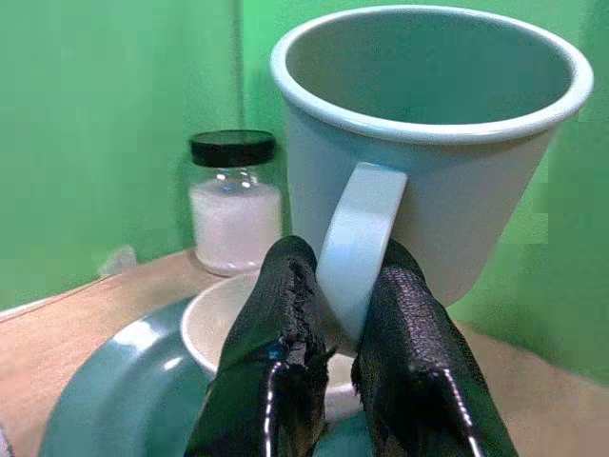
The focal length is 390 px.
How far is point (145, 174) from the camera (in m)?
0.447
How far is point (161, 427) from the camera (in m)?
0.251
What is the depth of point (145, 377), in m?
0.280
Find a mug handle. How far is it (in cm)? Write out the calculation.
Position in the image: (349, 250)
Edge pixels: (323, 240), (381, 258)
Span in the image = √((381 − 323)² + (258 − 240)²) = 61 px
True span ≈ 1.2 cm
Distance = focal length × true span ÷ span in the image = 390 × 1.2 ÷ 61 = 7.7 cm
